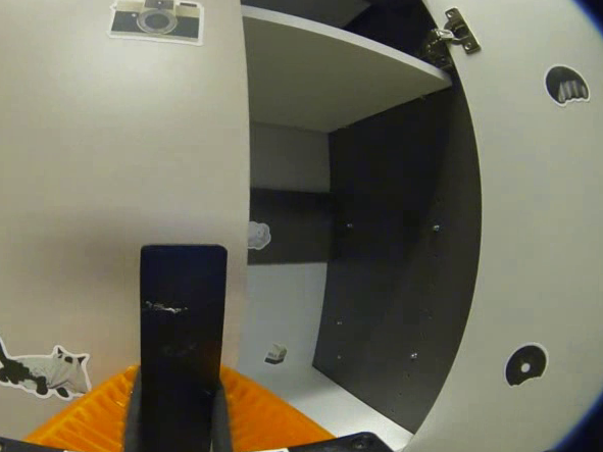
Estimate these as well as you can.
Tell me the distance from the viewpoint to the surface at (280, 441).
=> roughly 3.2 in
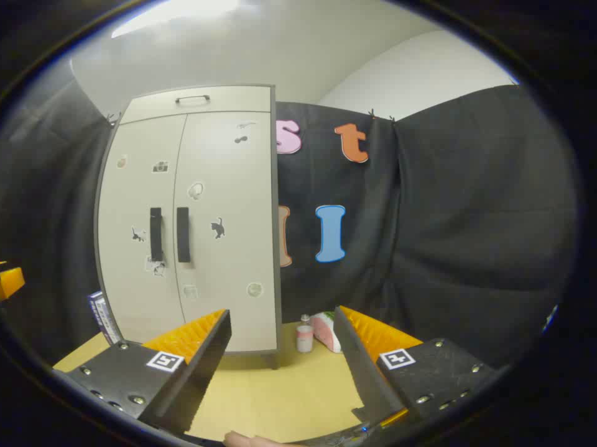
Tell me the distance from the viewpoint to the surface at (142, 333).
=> roughly 16.4 in
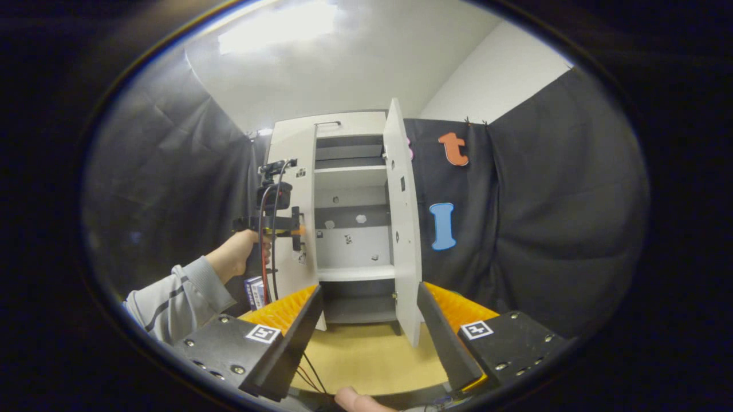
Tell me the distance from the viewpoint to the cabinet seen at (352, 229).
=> roughly 36.7 in
